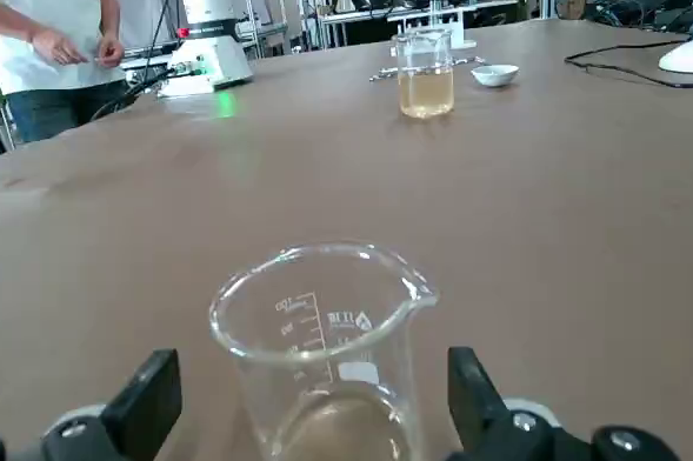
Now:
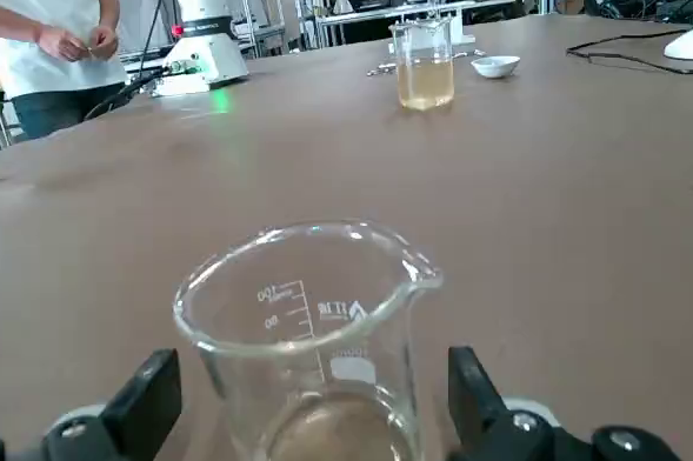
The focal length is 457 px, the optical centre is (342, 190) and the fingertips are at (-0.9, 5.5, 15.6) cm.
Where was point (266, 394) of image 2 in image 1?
[282, 392]
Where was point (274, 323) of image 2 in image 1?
[290, 330]
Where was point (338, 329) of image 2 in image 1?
[348, 340]
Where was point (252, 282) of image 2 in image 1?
[272, 295]
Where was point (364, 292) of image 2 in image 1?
[369, 304]
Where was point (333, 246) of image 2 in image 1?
[343, 264]
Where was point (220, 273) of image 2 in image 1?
[246, 286]
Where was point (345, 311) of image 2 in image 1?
[352, 319]
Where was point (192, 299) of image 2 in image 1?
[225, 311]
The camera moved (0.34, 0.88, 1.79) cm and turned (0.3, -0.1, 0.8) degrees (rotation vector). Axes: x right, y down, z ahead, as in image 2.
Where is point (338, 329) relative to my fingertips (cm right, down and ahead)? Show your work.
Same point in image 1: (348, 340)
Lens distortion: small, but the shift is too small to rely on once the turn is undone
Depth ≈ 16.0 cm
Right of the camera = (x - centre x) × depth / focal length = (338 - 342) × 16.0 / 457 = -0.1 cm
Down from the camera = (y - centre y) × depth / focal length = (329 - 190) × 16.0 / 457 = 4.9 cm
From the fingertips = (right, down, depth) - fingertips = (-0.1, 4.9, 16.0) - (-0.9, 5.5, 15.6) = (0.8, -0.6, 0.4) cm
Between the fingers? maybe
